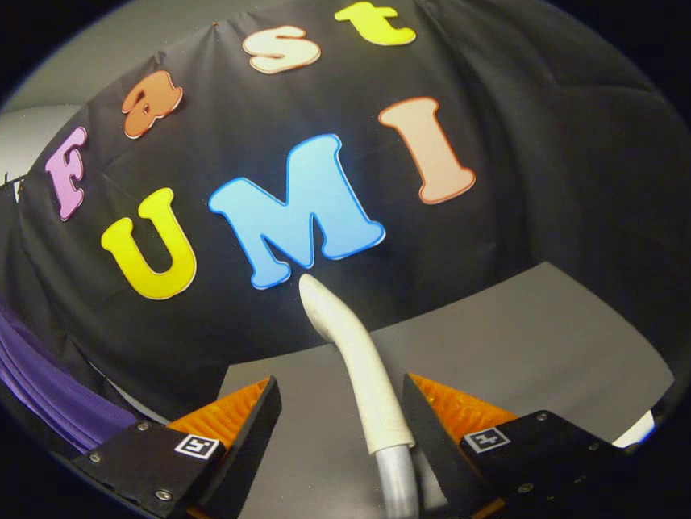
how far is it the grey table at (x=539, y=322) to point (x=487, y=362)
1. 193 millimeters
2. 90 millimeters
2
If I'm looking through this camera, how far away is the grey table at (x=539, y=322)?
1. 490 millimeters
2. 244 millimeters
2
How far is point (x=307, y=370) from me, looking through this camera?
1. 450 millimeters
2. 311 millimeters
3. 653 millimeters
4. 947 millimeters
2
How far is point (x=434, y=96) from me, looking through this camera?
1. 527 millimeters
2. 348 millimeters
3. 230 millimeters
1
